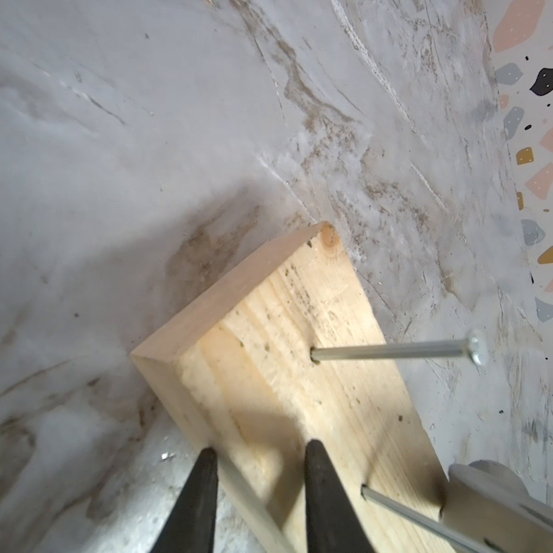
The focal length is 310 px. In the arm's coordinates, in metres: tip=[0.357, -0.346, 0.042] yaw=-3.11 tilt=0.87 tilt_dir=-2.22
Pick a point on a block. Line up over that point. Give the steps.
Block: pixel (231, 373)
Going straight down, the gripper lands at: (249, 464)
Error right in the image ≈ -0.015 m
Error up in the image ≈ 0.026 m
Image right, in the arm's axes = (cos(yaw), sin(yaw)) = (cos(-3.11), sin(-3.11)) = (-1.000, -0.032)
Image up, in the arm's axes = (-sin(yaw), cos(yaw)) = (0.032, -1.000)
Move = error right × image right + error up × image up = -0.015 × (-1.000, -0.032) + 0.026 × (0.032, -1.000) = (0.016, -0.026) m
New position = tip + move = (0.357, -0.346) + (0.016, -0.026) = (0.373, -0.372) m
Distance to move = √(0.016² + (-0.026)²) = 0.031 m
Lined up before the move (within 0.02 m)? 0.031 ≥ 0.02, so no
